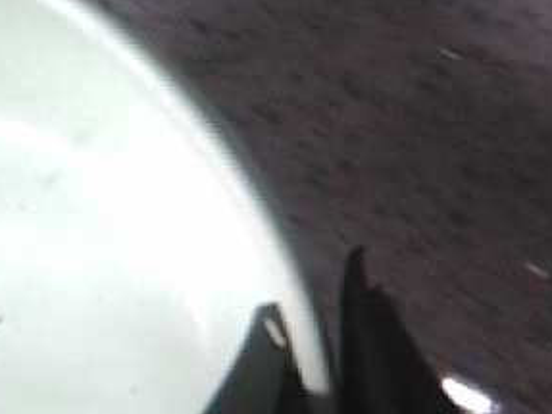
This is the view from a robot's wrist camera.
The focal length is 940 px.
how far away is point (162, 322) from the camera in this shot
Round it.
I'd estimate 14 cm.
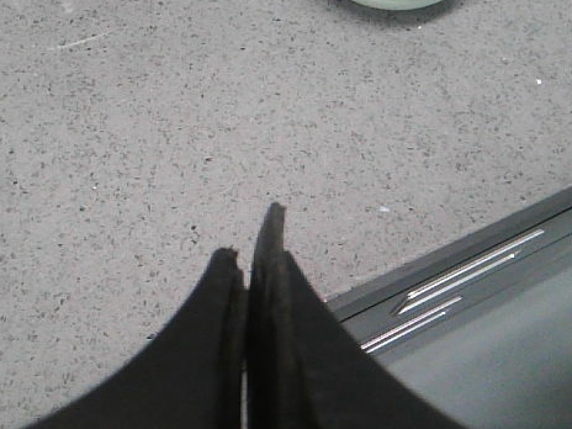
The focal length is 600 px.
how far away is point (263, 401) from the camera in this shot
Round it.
I'd estimate 9 cm.
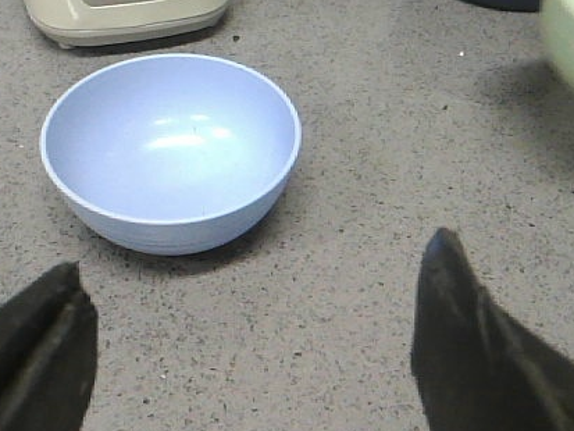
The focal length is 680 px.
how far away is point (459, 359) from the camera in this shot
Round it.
I'd estimate 10 cm.
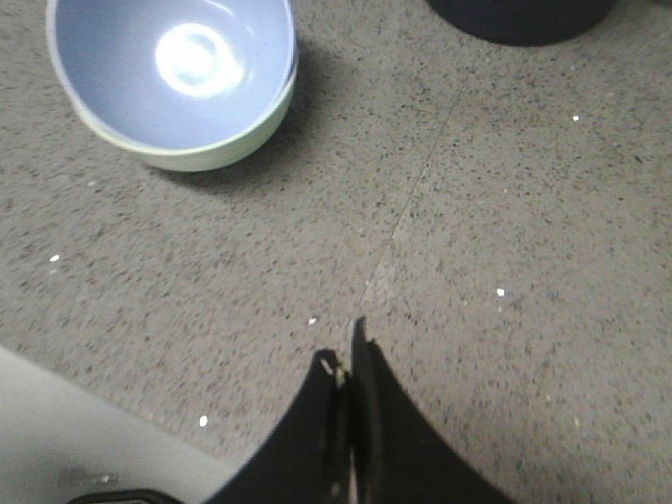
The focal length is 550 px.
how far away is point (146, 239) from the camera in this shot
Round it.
I'd estimate 34 cm.
